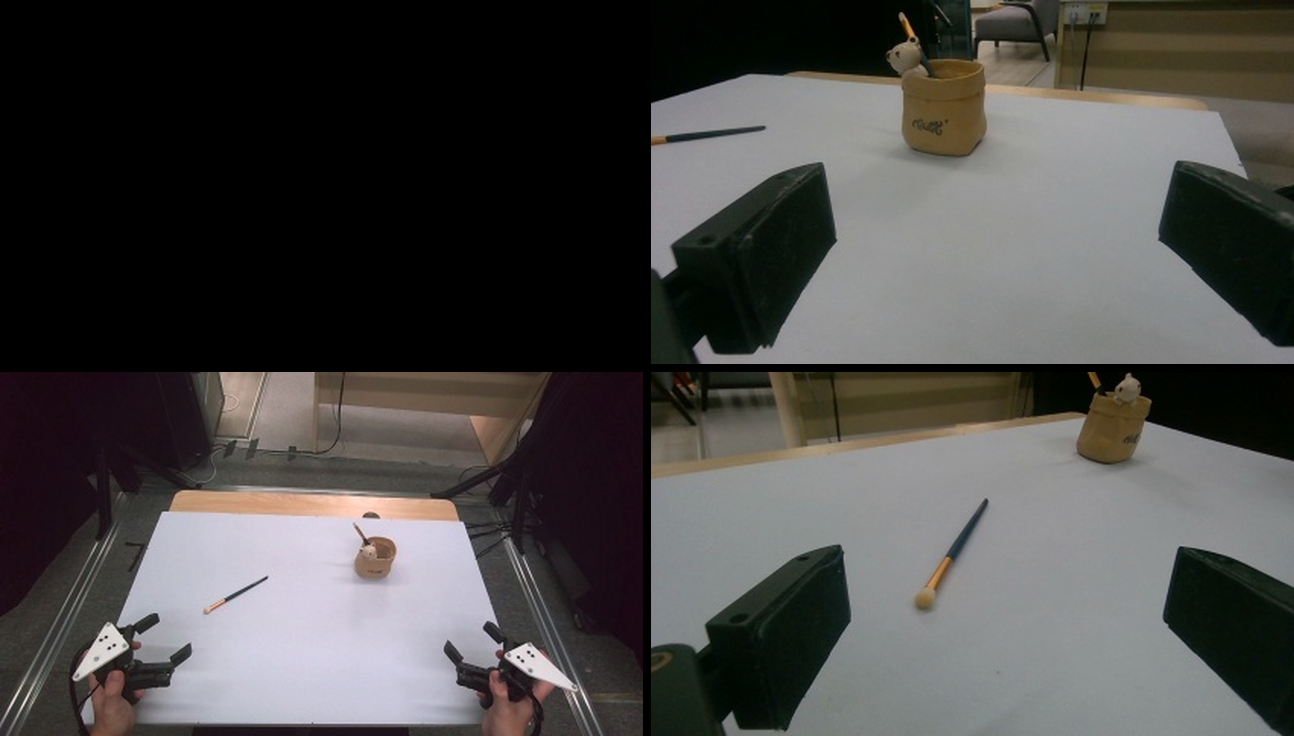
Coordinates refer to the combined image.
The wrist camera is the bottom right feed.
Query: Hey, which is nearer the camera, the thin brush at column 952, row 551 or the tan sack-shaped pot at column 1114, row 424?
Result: The thin brush.
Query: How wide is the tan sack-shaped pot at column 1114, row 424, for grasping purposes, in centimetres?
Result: 7.2 centimetres.
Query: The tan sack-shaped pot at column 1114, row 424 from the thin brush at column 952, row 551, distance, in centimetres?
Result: 30.5 centimetres.
